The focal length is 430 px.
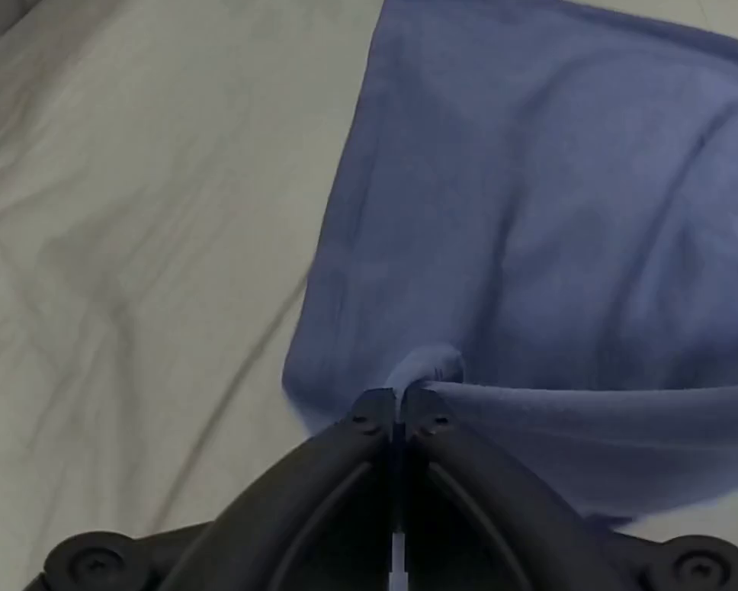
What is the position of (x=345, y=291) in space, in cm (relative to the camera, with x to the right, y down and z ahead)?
(-1.1, -0.2, 20.2)

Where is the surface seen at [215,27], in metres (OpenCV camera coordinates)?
(-0.136, -0.220, 0.303)

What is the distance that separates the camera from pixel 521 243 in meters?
0.212

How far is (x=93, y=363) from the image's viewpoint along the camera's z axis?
0.188 m

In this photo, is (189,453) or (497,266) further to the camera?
(497,266)

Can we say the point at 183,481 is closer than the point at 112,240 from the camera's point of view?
Yes

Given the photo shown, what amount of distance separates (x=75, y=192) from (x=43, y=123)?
99 millimetres

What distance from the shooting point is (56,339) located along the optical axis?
193 mm

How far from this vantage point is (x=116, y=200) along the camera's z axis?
0.750 ft

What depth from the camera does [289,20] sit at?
30.4 centimetres

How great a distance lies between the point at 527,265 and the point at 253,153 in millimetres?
167

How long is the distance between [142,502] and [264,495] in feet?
0.436

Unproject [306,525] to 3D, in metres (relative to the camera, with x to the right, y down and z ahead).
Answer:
(-0.011, 0.039, 0.067)

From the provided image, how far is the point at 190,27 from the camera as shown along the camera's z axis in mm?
306

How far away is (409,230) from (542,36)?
232 mm

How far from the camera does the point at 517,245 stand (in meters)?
0.211

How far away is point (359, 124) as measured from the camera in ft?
0.817

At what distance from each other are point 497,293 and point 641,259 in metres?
0.088

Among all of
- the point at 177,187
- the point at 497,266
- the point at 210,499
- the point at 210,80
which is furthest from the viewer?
the point at 210,80

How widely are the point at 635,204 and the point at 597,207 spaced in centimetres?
2.8

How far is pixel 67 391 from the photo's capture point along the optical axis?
0.181 meters

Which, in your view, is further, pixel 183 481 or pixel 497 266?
pixel 497 266

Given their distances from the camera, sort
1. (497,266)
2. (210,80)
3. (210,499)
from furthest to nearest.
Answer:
(210,80), (497,266), (210,499)
